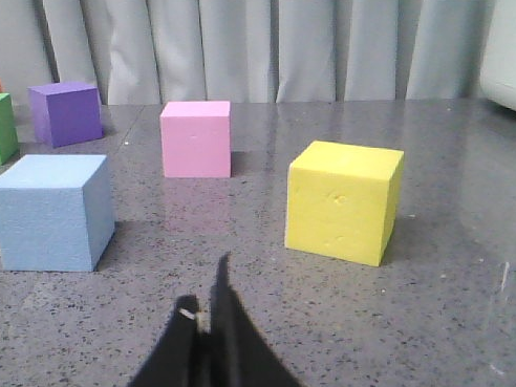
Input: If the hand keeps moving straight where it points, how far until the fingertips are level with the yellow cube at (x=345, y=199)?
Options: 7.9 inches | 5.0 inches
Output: 7.9 inches
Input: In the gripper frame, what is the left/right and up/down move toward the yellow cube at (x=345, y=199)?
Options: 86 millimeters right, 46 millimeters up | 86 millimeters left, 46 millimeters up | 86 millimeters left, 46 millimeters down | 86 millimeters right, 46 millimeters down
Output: 86 millimeters right, 46 millimeters down
